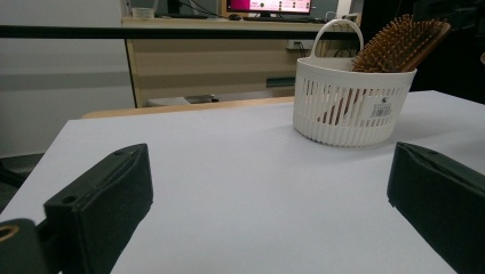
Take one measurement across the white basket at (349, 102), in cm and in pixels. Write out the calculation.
True size ≈ 14.4 cm
Edges: (297, 67), (401, 107)
Apparent size = √((401 - 297)² + (107 - 67)²) = 111 px
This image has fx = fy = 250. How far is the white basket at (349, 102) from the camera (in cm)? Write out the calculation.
Distance = focal length · true size / apparent size = 250 · 14.4 / 111 = 32.4 cm
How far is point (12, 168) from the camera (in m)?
1.271
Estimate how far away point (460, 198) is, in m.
0.065
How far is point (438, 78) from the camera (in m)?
0.982
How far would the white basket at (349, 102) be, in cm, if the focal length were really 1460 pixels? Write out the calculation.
Distance = focal length · true size / apparent size = 1460 · 14.4 / 111 = 189.4 cm
